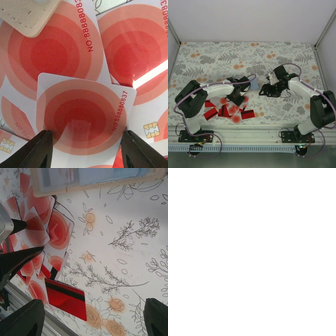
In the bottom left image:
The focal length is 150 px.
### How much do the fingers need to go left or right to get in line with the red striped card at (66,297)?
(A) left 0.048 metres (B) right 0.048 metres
A

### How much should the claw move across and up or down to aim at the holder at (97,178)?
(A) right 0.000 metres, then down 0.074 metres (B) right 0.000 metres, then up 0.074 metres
B

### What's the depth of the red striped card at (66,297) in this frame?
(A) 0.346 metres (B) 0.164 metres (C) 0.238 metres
C

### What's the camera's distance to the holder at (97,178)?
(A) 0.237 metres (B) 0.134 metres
B

